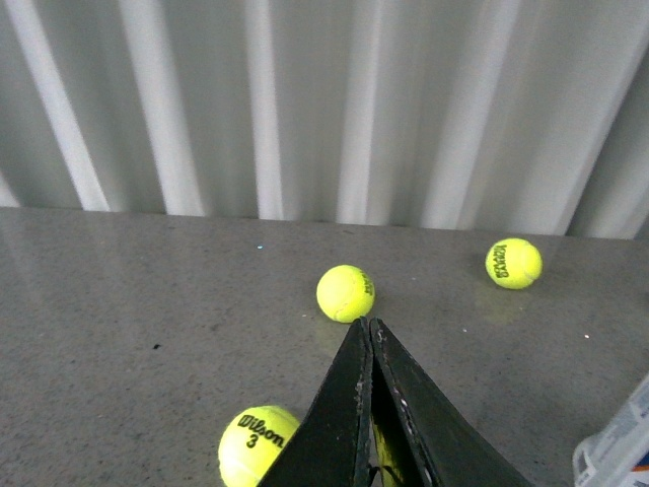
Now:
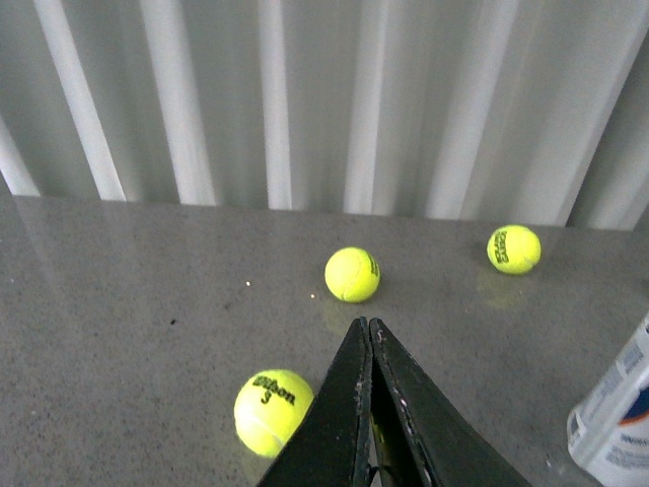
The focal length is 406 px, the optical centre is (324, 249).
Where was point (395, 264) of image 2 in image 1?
[391, 278]
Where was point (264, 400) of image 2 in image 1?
[250, 443]
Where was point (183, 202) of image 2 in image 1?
[169, 213]
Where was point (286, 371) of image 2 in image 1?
[275, 408]
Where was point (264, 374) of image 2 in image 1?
[251, 413]
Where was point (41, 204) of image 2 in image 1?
[19, 216]
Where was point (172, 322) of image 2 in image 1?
[156, 346]
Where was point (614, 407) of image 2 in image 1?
[627, 451]
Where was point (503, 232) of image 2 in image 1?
[502, 246]
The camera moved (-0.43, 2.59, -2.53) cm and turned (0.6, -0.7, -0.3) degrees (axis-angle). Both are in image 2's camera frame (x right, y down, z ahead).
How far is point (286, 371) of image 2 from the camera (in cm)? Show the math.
In image 1: (275, 408)
Lens distortion: small
Without the rotation = (275, 408) rotated by (-0.6, 0.7, 0.3) degrees = (279, 412)
Parallax in y = 412 − 371 = 41 px
Pixels from centre = 412 − 249 = 163 px
Depth = (focal length × move down − pixels from centre × move ahead) / parallax = (406 × 2.59 − 163 × (-2.53)) / 41 = (1051.54 − (-412.39)) / 41 = 1463.93 / 41 = 35.7 cm
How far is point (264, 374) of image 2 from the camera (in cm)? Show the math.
In image 1: (251, 413)
Lens distortion: small
Without the rotation = (251, 413) rotated by (-0.6, 0.7, 0.3) degrees = (255, 417)
Parallax in y = 417 − 374 = 43 px
Pixels from centre = 417 − 249 = 168 px
Depth = (focal length × move down − pixels from centre × move ahead) / parallax = (406 × 2.59 − 168 × (-2.53)) / 43 = (1051.54 − (-425.04)) / 43 = 1476.58 / 43 = 34.3 cm
